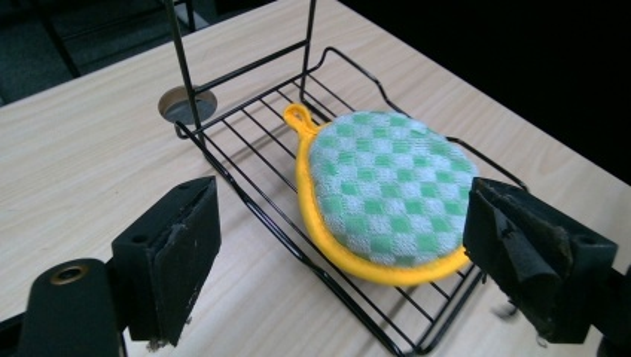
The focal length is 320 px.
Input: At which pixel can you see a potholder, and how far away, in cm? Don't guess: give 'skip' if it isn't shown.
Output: [383, 188], 18.8 centimetres
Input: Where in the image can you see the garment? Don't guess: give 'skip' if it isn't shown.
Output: skip
